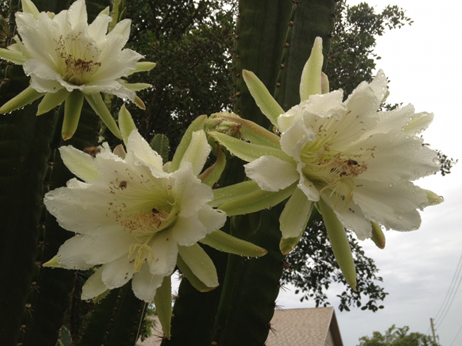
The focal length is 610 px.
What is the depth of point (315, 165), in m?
0.478
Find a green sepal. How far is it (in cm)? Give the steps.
Pixel: (339, 243)
Opposite edges: (321, 198), (356, 289)
Size in pixels = √((356 − 321)² + (289 − 198)²) = 97 px
True size ≈ 7.5 cm
Depth = focal length × true size / size in pixels = 610 × 7.5 / 97 = 47.2 cm
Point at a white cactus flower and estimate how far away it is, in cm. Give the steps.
Pixel: (134, 217)
Opposite edges: (47, 208), (224, 220)
Size in pixels = √((224 − 47)² + (220 − 208)²) = 177 px
True size ≈ 13.2 cm
Depth = focal length × true size / size in pixels = 610 × 13.2 / 177 = 45.5 cm
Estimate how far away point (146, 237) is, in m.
0.474
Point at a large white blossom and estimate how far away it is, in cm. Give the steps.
Pixel: (351, 160)
Opposite edges: (245, 165), (438, 160)
Size in pixels = √((438 − 245)² + (165 − 160)²) = 193 px
True size ≈ 14.6 cm
Depth = focal length × true size / size in pixels = 610 × 14.6 / 193 = 46.1 cm
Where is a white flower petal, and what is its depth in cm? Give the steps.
Pixel: (391, 203)
Opposite edges: (354, 194), (422, 208)
Size in pixels = √((422 − 354)² + (208 − 194)²) = 69 px
True size ≈ 5.2 cm
Depth = focal length × true size / size in pixels = 610 × 5.2 / 69 = 46.0 cm
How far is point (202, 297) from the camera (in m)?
0.600
